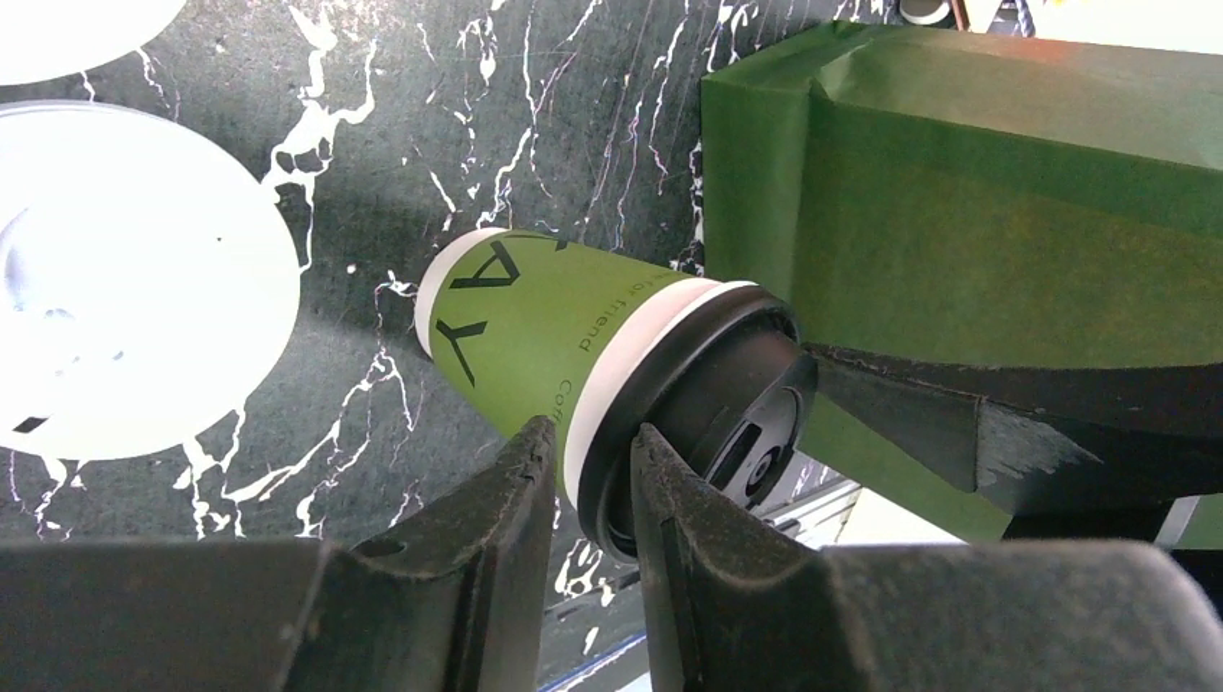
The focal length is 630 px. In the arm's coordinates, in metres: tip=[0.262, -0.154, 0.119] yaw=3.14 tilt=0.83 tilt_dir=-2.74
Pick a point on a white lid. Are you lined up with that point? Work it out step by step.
White lid: at (150, 270)
Going straight down, the gripper lands at: (586, 423)
Error right in the picture ≈ -0.061 m
Error up in the picture ≈ 0.030 m
Picture right, in the arm's axes = (cos(yaw), sin(yaw)) = (cos(3.14), sin(3.14)) = (-1.000, 0.002)
Picture up, in the arm's axes = (-sin(yaw), cos(yaw)) = (-0.002, -1.000)
Move = error right · picture right + error up · picture up = -0.061 · (-1.000, 0.002) + 0.030 · (-0.002, -1.000) = (0.061, -0.030) m
Goal = tip + move = (0.262, -0.154) + (0.061, -0.030) = (0.323, -0.184) m
Length of the move = √(0.061² + (-0.030)²) = 0.068 m
Lined up (within 0.02 m)? 0.068 ≥ 0.02, so no
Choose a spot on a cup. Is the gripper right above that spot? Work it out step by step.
Cup: at (605, 342)
Going straight down, the gripper lands at: (586, 423)
Error right in the picture ≈ 0.014 m
Error up in the picture ≈ 0.013 m
Picture right, in the arm's axes = (cos(yaw), sin(yaw)) = (cos(3.14), sin(3.14)) = (-1.000, 0.002)
Picture up, in the arm's axes = (-sin(yaw), cos(yaw)) = (-0.002, -1.000)
Move = error right · picture right + error up · picture up = 0.014 · (-1.000, 0.002) + 0.013 · (-0.002, -1.000) = (-0.014, -0.013) m
Goal = tip + move = (0.262, -0.154) + (-0.014, -0.013) = (0.248, -0.167) m
Length of the move = √((-0.014)² + (-0.013)²) = 0.019 m
Lined up (within 0.02 m)? 0.019 < 0.02, so yes
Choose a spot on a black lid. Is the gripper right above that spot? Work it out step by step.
Black lid: at (720, 385)
Going straight down, the gripper lands at: (586, 423)
Error right in the picture ≈ 0.025 m
Error up in the picture ≈ 0.009 m
Picture right, in the arm's axes = (cos(yaw), sin(yaw)) = (cos(3.14), sin(3.14)) = (-1.000, 0.002)
Picture up, in the arm's axes = (-sin(yaw), cos(yaw)) = (-0.002, -1.000)
Move = error right · picture right + error up · picture up = 0.025 · (-1.000, 0.002) + 0.009 · (-0.002, -1.000) = (-0.025, -0.009) m
Goal = tip + move = (0.262, -0.154) + (-0.025, -0.009) = (0.237, -0.163) m
Length of the move = √((-0.025)² + (-0.009)²) = 0.027 m
Lined up (within 0.02 m)? 0.027 ≥ 0.02, so no
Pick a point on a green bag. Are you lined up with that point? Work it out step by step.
Green bag: at (965, 179)
Going straight down, the gripper lands at: (586, 423)
Error right in the picture ≈ 0.168 m
Error up in the picture ≈ 0.027 m
Picture right, in the arm's axes = (cos(yaw), sin(yaw)) = (cos(3.14), sin(3.14)) = (-1.000, 0.002)
Picture up, in the arm's axes = (-sin(yaw), cos(yaw)) = (-0.002, -1.000)
Move = error right · picture right + error up · picture up = 0.168 · (-1.000, 0.002) + 0.027 · (-0.002, -1.000) = (-0.168, -0.027) m
Goal = tip + move = (0.262, -0.154) + (-0.168, -0.027) = (0.094, -0.181) m
Length of the move = √((-0.168)² + (-0.027)²) = 0.170 m
Lined up (within 0.02 m)? 0.170 ≥ 0.02, so no
